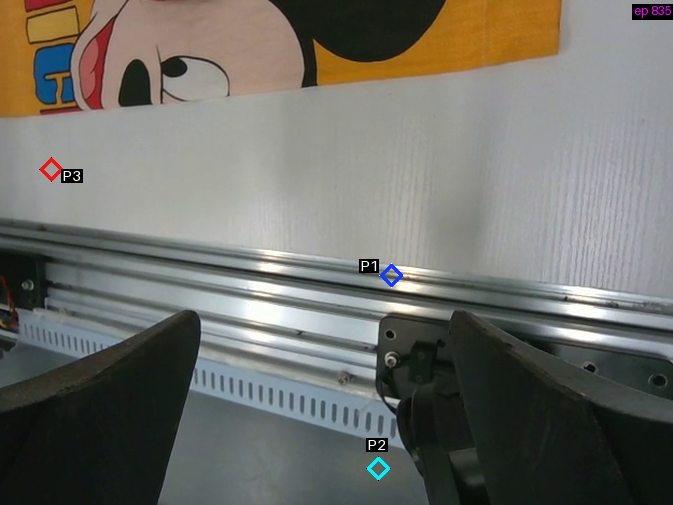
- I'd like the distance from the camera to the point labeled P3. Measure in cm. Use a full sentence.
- The point labeled P3 has a depth from the camera of 46cm.
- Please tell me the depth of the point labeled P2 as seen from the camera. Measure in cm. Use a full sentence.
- Looking through the camera, the point labeled P2 is about 37cm away.
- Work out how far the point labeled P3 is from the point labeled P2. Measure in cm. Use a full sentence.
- The straight-line distance between the point labeled P3 and the point labeled P2 is 46cm.
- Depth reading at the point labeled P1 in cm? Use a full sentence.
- The distance between the camera and the point labeled P1 comes out to 34cm.
